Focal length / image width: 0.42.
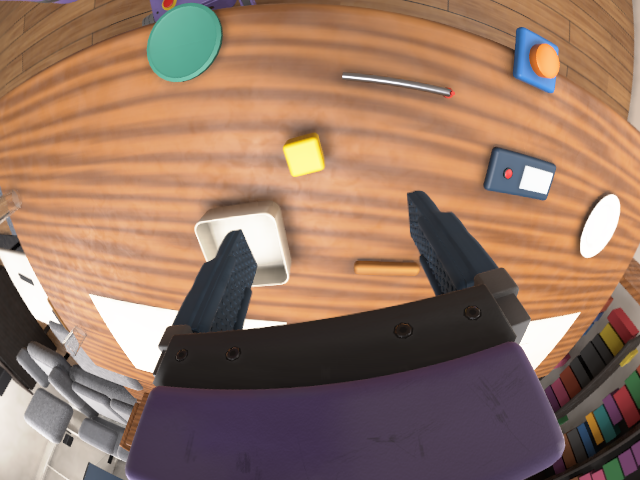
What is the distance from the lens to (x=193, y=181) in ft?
1.271

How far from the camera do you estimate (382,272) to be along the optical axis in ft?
1.479

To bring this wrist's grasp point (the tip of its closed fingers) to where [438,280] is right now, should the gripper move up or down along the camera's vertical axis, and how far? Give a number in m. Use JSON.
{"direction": "down", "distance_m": 0.022}

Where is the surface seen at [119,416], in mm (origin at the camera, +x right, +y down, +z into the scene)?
(-2068, 1821, 1803)

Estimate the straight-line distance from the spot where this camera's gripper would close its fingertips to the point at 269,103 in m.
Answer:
0.263

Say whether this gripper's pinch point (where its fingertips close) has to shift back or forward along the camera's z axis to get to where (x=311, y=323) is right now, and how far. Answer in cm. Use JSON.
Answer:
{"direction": "back", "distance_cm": 8.6}

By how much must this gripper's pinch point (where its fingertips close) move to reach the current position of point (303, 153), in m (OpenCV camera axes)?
(-0.025, -0.103, 0.170)

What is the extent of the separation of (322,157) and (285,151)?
0.155ft

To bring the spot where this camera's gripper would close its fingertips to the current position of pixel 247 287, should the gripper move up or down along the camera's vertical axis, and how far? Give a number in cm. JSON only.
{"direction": "down", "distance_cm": 3.1}

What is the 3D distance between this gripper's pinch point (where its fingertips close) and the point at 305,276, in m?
0.339

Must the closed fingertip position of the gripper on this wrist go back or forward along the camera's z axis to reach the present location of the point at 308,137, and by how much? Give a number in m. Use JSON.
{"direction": "forward", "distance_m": 0.165}

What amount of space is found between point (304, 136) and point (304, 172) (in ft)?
0.161

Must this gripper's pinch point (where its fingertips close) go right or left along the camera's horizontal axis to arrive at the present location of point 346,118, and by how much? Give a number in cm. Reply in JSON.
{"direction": "right", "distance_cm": 3.2}

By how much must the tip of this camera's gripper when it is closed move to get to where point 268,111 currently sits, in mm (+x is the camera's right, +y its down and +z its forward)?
(-74, -171, 182)

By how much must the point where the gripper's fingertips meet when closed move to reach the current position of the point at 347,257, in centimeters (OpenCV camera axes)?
(4.3, 3.5, 30.8)

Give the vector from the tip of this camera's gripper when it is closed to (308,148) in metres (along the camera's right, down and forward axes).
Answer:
(-0.018, -0.108, 0.166)

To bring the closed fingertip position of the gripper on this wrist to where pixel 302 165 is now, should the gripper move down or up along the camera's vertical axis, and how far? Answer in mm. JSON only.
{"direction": "up", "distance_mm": 89}

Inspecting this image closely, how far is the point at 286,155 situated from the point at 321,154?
44 millimetres

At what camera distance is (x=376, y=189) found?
15.59 inches

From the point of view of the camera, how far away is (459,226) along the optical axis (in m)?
0.102
